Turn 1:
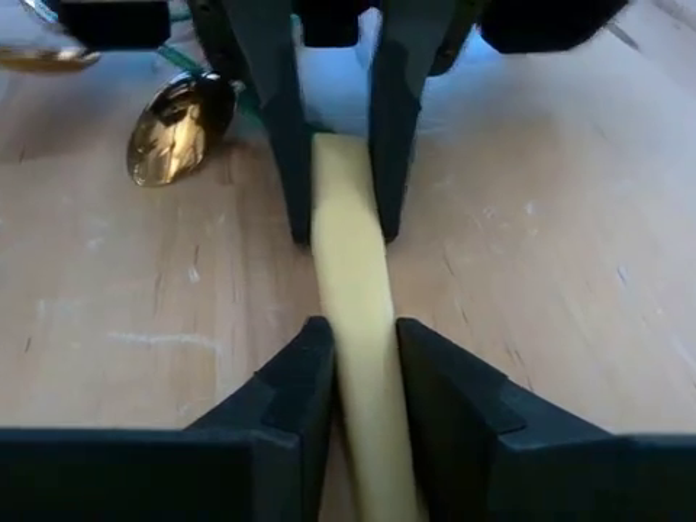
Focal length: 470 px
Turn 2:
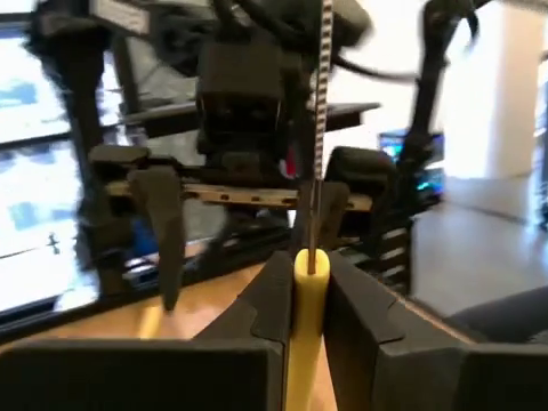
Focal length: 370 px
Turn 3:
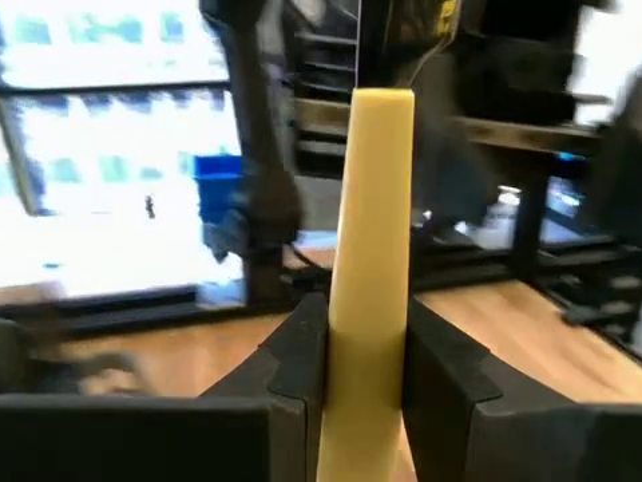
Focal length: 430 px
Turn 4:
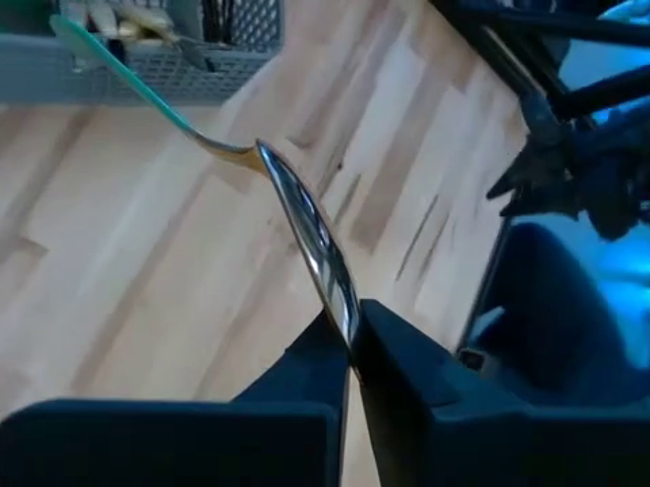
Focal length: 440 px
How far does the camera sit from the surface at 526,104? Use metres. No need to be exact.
0.45 m
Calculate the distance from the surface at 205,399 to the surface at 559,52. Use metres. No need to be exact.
0.73 m
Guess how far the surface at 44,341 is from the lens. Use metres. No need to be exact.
0.36 m
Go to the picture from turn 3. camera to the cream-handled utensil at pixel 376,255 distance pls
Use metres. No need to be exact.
0.09 m
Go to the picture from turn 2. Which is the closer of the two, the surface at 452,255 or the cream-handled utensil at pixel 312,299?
the cream-handled utensil at pixel 312,299
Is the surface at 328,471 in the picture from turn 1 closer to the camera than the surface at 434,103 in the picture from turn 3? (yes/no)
yes
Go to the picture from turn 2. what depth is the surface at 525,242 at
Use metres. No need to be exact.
2.08 m
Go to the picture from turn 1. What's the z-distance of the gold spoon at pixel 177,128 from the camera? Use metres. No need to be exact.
0.14 m
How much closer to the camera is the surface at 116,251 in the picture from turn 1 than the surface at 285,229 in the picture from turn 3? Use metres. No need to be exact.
0.39 m
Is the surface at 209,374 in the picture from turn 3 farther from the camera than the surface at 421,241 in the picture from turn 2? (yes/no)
no
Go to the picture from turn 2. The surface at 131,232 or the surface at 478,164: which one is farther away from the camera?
the surface at 478,164
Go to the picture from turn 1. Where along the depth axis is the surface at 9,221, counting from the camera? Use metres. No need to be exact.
0.13 m
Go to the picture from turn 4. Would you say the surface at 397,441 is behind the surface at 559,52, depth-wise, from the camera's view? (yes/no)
no
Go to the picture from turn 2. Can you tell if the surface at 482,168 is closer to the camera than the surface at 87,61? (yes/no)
no
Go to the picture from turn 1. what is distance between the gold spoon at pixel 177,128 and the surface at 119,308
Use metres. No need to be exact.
0.07 m
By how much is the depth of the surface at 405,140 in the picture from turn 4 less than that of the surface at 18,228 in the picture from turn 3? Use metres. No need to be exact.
2.20 m
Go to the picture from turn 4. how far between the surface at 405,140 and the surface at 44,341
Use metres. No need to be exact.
0.46 m
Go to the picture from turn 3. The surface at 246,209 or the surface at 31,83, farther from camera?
the surface at 31,83
